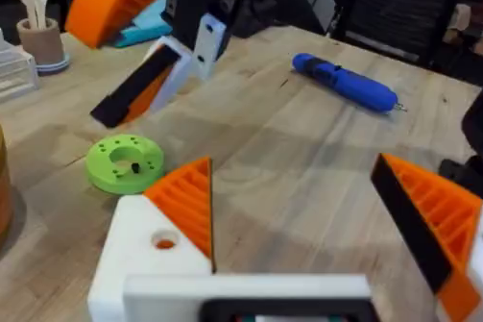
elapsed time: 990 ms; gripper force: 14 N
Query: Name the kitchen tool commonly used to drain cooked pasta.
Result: A colander.
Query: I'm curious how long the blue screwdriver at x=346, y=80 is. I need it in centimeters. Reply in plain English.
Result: Estimated 21cm.
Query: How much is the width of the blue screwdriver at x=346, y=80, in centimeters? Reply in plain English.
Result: Probably around 5cm.
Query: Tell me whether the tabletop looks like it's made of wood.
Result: Yes, it looks like wood.
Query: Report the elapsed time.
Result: The elapsed time is 990 ms.
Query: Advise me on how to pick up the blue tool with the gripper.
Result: Close the fingers across the middle of its thick handle and lift it gently so it doesn't roll.
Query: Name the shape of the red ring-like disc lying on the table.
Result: It's round, but green, not red.
